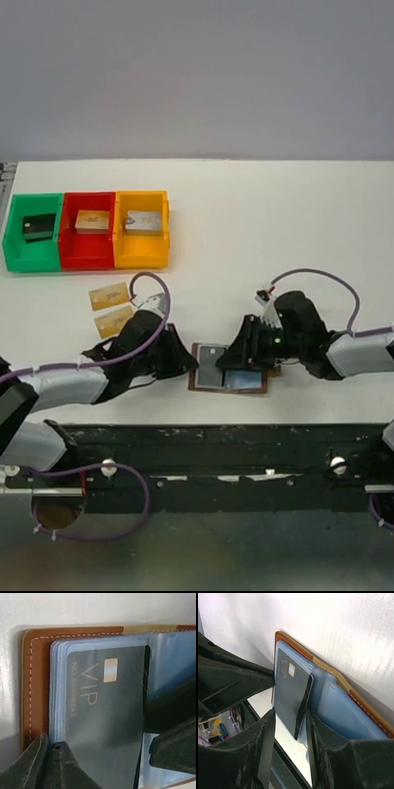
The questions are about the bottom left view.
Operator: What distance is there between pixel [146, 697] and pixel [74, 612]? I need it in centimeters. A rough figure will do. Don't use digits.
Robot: six centimetres
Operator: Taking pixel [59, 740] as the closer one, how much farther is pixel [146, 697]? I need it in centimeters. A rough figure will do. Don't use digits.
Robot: four centimetres
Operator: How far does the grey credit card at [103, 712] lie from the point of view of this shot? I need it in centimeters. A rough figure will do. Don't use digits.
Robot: sixteen centimetres
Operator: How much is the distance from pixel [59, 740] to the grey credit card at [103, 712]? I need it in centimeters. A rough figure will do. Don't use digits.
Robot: three centimetres
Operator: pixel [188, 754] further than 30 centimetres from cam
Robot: no
